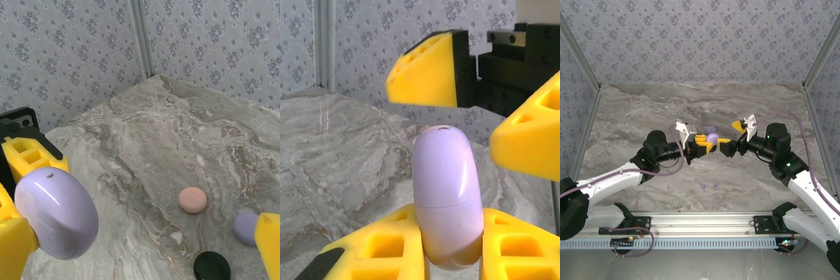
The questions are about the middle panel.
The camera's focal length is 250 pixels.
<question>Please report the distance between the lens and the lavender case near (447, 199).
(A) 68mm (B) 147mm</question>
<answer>(A)</answer>
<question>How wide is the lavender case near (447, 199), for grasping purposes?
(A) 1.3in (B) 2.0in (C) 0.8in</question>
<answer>(C)</answer>
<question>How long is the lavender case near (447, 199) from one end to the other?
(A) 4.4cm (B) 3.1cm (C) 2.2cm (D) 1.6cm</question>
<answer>(A)</answer>
